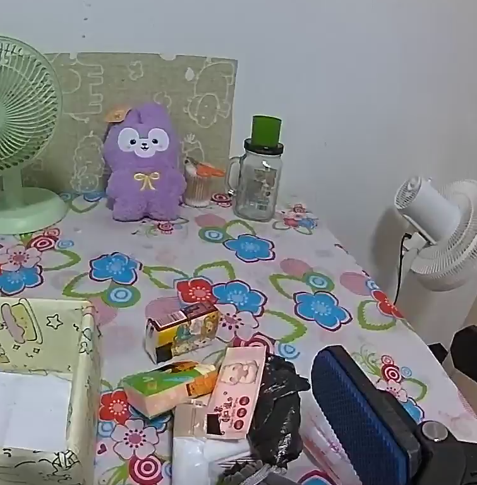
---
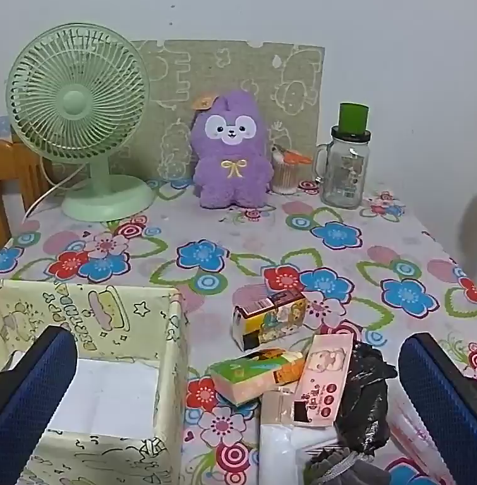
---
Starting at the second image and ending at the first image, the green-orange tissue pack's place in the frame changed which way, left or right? left
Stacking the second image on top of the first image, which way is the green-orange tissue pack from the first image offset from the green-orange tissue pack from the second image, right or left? left
